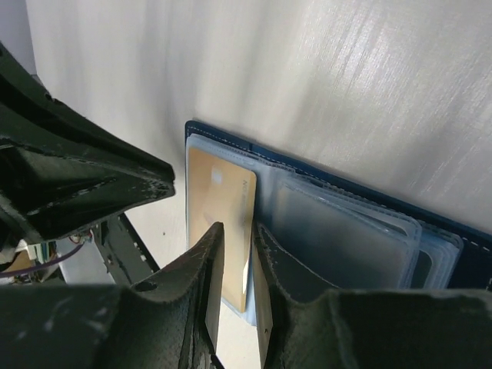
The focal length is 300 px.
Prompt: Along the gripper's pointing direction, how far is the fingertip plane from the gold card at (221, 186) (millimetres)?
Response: 23 mm.

